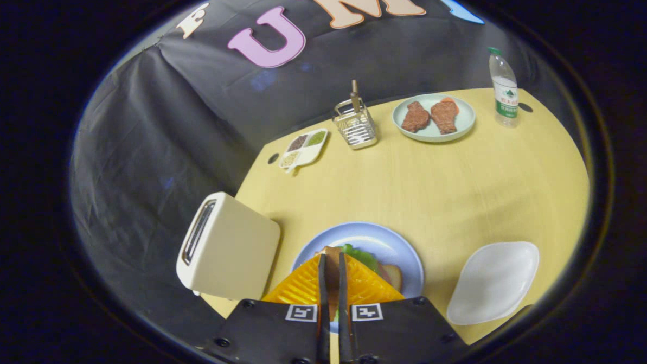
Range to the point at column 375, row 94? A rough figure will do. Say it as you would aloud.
five hundred eighty-two millimetres

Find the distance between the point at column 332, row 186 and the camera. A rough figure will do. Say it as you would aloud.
four hundred four millimetres

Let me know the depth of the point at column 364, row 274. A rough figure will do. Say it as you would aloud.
one hundred seven millimetres

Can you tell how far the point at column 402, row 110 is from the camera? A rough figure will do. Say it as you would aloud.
four hundred twenty millimetres

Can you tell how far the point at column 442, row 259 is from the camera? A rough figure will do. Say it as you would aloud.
one hundred ninety-two millimetres

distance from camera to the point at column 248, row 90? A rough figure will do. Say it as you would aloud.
six hundred fifty-two millimetres

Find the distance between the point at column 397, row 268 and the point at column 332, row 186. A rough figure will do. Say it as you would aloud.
two hundred fifty-one millimetres

